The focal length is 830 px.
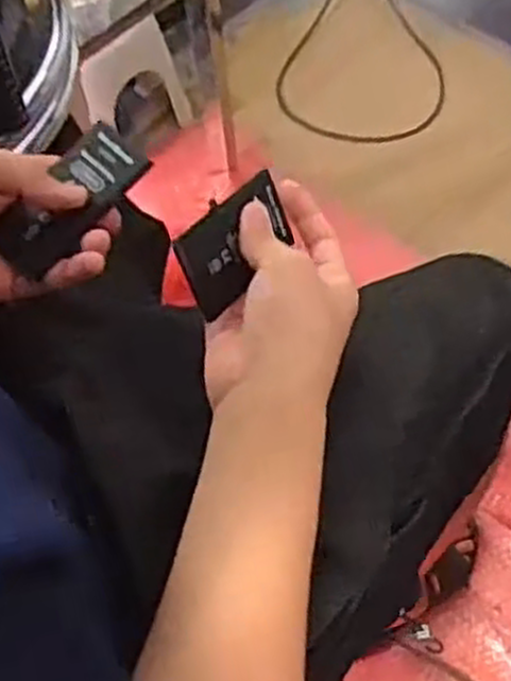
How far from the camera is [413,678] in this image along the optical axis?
936mm

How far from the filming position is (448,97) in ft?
4.805

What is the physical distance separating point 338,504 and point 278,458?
0.303 feet

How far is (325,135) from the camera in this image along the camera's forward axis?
1.504 meters

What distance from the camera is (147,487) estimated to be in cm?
39.3

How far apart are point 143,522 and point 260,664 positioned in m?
0.093

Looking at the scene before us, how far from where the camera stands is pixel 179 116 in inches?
59.55

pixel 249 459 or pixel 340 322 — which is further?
pixel 340 322

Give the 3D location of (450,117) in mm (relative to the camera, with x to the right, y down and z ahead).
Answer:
(324, -358, 1459)

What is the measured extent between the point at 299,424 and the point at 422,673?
69.5 centimetres

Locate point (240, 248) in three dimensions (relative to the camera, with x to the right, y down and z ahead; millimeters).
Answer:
(-7, -43, 429)

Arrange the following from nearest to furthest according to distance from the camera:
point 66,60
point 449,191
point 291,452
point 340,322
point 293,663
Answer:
1. point 293,663
2. point 291,452
3. point 340,322
4. point 66,60
5. point 449,191

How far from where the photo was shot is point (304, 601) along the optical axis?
13.61 inches

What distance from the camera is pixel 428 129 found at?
4.837ft

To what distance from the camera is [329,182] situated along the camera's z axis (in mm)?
1485

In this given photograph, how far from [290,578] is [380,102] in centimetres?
125.9

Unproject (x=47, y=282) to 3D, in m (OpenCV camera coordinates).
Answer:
(-0.102, -0.026, 0.425)

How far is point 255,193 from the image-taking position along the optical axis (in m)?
0.453

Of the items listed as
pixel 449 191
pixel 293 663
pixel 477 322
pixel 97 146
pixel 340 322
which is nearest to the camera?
pixel 293 663

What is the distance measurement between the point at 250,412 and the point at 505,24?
0.260 m

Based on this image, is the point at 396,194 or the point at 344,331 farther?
the point at 396,194

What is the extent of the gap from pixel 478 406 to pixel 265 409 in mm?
223

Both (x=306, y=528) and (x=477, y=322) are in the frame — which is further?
(x=477, y=322)
